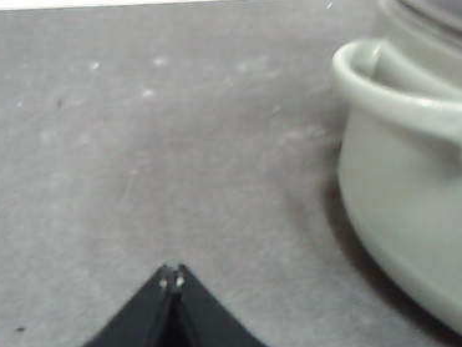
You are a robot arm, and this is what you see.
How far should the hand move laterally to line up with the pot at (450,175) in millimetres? Right: 108 mm.
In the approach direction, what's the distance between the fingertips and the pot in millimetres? 91 mm.
